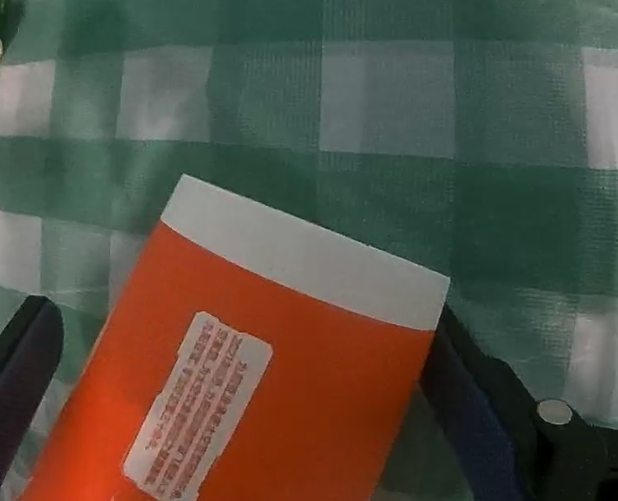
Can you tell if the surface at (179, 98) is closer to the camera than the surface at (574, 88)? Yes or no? No.
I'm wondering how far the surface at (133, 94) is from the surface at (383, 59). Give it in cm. 8.1 cm.
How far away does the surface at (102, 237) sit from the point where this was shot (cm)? 15.8 cm.
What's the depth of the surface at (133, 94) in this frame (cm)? 15.0 cm.
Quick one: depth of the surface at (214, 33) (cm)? 13.9 cm.
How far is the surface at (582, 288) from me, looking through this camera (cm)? 11.1 cm.
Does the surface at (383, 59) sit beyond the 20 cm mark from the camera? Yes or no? No.
